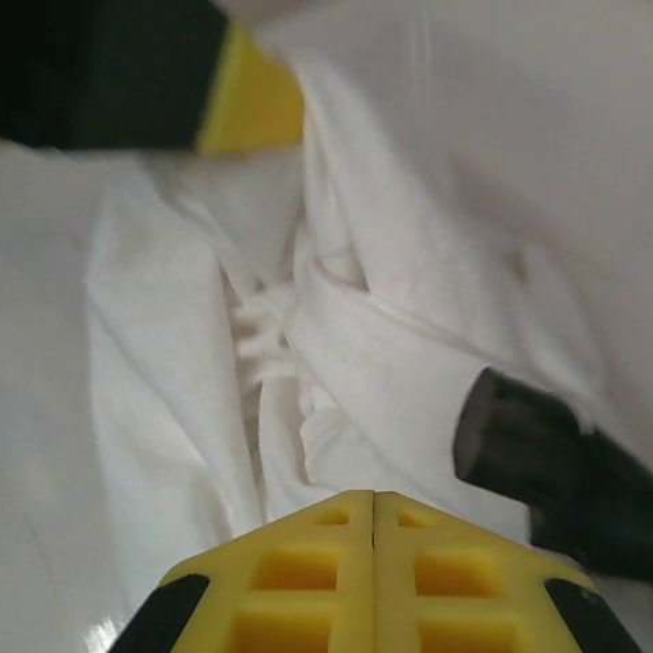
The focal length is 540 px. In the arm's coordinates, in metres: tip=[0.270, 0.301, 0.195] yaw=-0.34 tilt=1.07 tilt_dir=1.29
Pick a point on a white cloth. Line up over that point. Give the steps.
White cloth: pixel (299, 312)
Going straight down, the gripper lands at: (415, 625)
Gap right in the image ≈ -0.033 m
Gap up in the image ≈ 0.087 m
Image right, in the arm's axes = (cos(yaw), sin(yaw)) = (cos(-0.34), sin(-0.34)) = (0.943, -0.333)
Image up, in the arm's axes = (-sin(yaw), cos(yaw)) = (0.333, 0.943)
Move = gap right × image right + gap up × image up = -0.033 × (0.943, -0.333) + 0.087 × (0.333, 0.943) = (-0.002, 0.093) m
New position = tip + move = (0.270, 0.301) + (-0.002, 0.093) = (0.268, 0.394) m
Length of the move = √((-0.002)² + 0.093²) = 0.093 m
Lined up already (within 0.02 m)? 0.093 ≥ 0.02, so no
